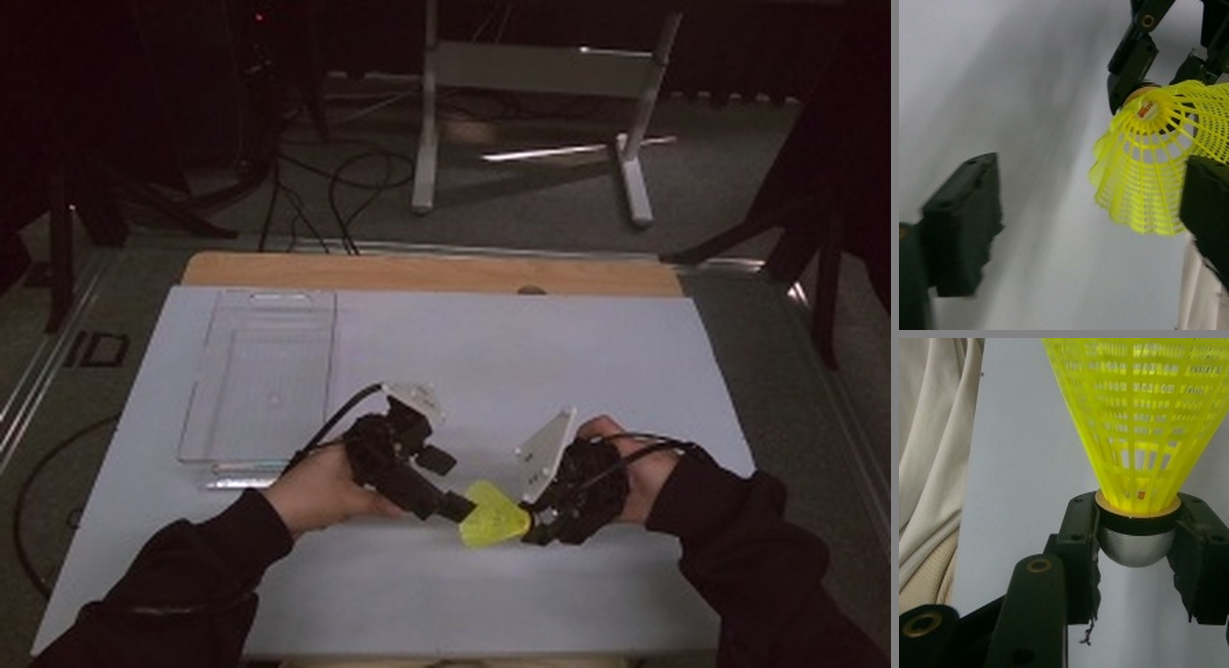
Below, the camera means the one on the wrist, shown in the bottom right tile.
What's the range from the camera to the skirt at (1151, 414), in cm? 5.4 cm
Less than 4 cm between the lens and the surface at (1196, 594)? No
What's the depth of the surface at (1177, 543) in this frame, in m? 0.077 m
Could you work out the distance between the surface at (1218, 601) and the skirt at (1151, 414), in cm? 4.6 cm
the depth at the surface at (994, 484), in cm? 20.0 cm
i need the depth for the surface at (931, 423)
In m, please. 0.231 m
